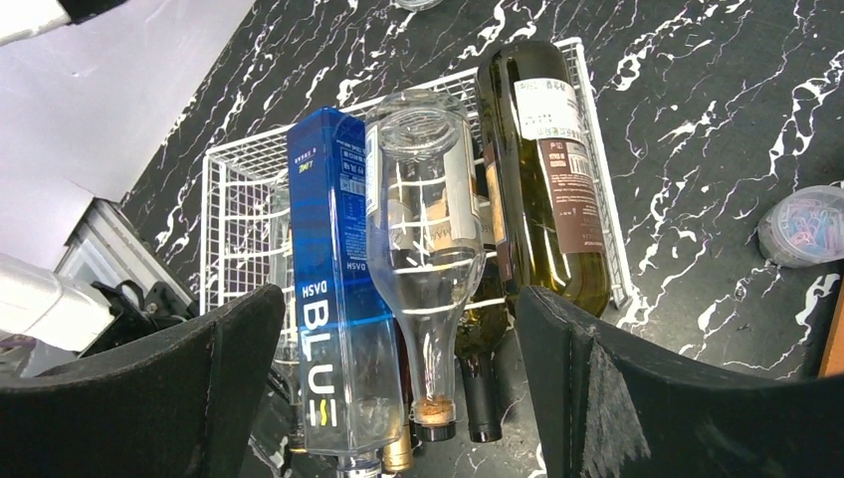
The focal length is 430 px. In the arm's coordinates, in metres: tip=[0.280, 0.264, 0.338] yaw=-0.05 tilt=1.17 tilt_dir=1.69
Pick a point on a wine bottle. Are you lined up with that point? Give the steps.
Wine bottle: pixel (549, 239)
Going straight down, the gripper lands at: (526, 337)
Gap right in the picture: about 0.042 m
Gap up in the picture: about 0.053 m
Picture right, in the arm's axes = (cos(yaw), sin(yaw)) = (cos(-0.05), sin(-0.05)) = (0.999, -0.050)
Picture up, in the arm's axes = (-sin(yaw), cos(yaw)) = (0.050, 0.999)
Move = gap right * picture right + gap up * picture up = 0.042 * (0.999, -0.050) + 0.053 * (0.050, 0.999) = (0.045, 0.051) m
Target = tip + move = (0.280, 0.264) + (0.045, 0.051) = (0.325, 0.315) m
Distance to move = sqrt(0.045^2 + 0.051^2) = 0.068 m
Lined up (within 0.02 m)? 0.068 >= 0.02, so no
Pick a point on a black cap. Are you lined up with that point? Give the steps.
Black cap: pixel (432, 433)
Going straight down, the gripper lands at: (526, 337)
Gap right in the picture: about -0.047 m
Gap up in the picture: about -0.070 m
Picture right, in the arm's axes = (cos(yaw), sin(yaw)) = (cos(-0.05), sin(-0.05)) = (0.999, -0.050)
Picture up, in the arm's axes = (-sin(yaw), cos(yaw)) = (0.050, 0.999)
Move = gap right * picture right + gap up * picture up = -0.047 * (0.999, -0.050) + (-0.070) * (0.050, 0.999) = (-0.050, -0.068) m
Target = tip + move = (0.280, 0.264) + (-0.050, -0.068) = (0.230, 0.196) m
Distance to move = sqrt((-0.050)^2 + (-0.068)^2) = 0.084 m
Lined up (within 0.02 m)? 0.084 >= 0.02, so no
